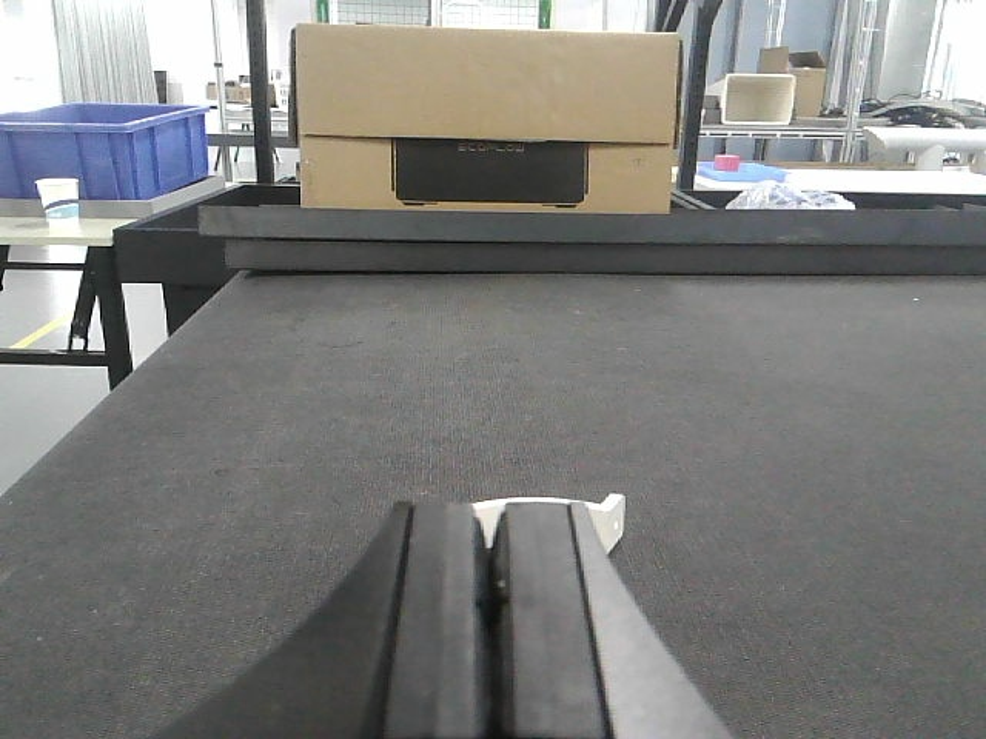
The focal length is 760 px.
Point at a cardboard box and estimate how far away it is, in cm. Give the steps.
Position in the image: (486, 114)
Opposite edges: (295, 114), (676, 125)
Size in pixels = √((676 − 295)² + (125 − 114)²) = 381 px
True size ≈ 45.7 cm
Distance from the camera = focal length × true size ÷ size in pixels = 760 × 45.7 ÷ 381 = 91.2 cm
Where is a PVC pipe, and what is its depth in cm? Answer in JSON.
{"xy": [609, 519], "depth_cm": 39.7}
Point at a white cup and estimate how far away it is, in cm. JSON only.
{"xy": [57, 196], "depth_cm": 132.2}
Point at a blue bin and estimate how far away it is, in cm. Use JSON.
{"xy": [100, 147], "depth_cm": 138.8}
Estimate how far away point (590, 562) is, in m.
0.091
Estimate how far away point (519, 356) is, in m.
0.666
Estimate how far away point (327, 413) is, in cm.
55.2
